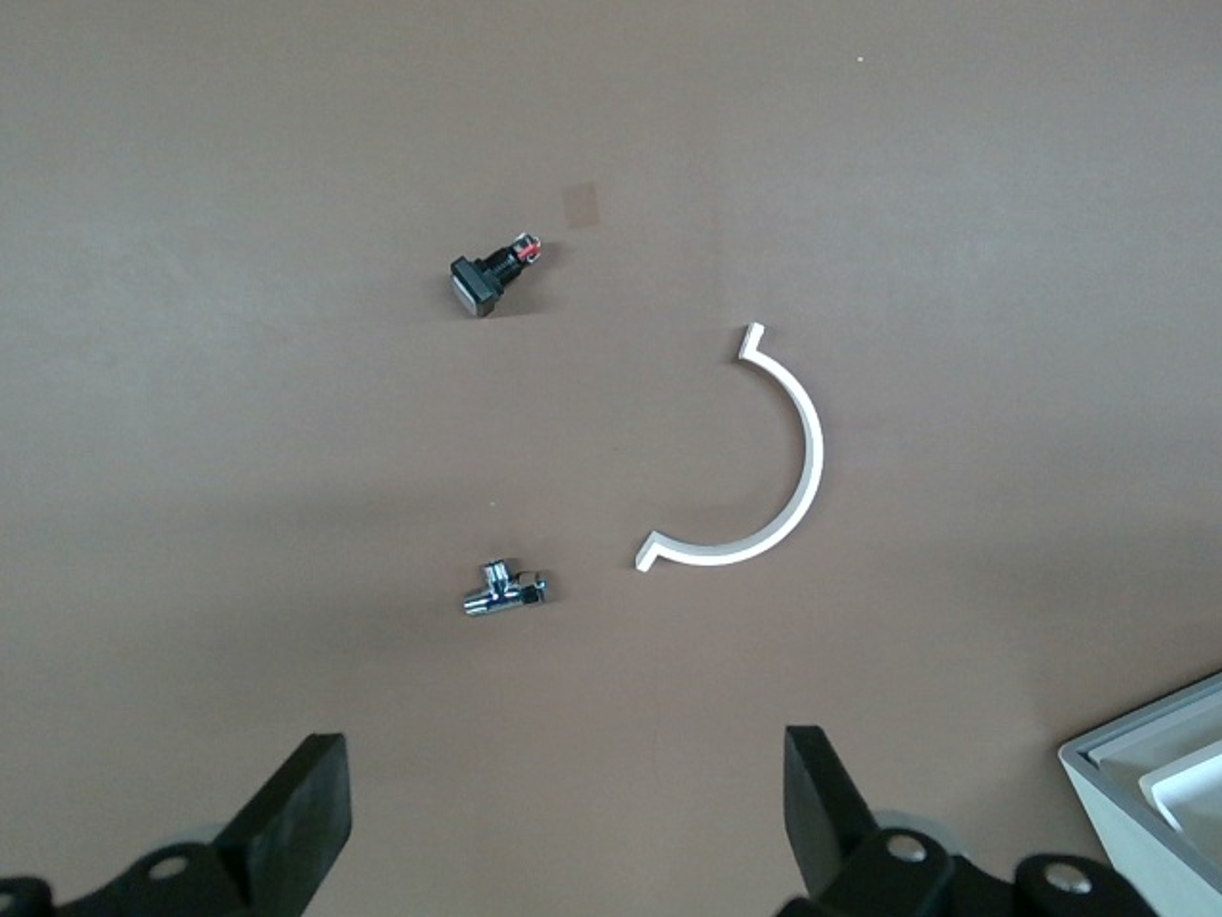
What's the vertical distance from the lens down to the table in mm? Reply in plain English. The lens's height over the table is 537 mm.
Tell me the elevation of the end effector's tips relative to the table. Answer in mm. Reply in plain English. The fingertips are 384 mm off the table.
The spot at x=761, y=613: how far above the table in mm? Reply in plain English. Measured up from the table, the spot at x=761, y=613 is at 0 mm.
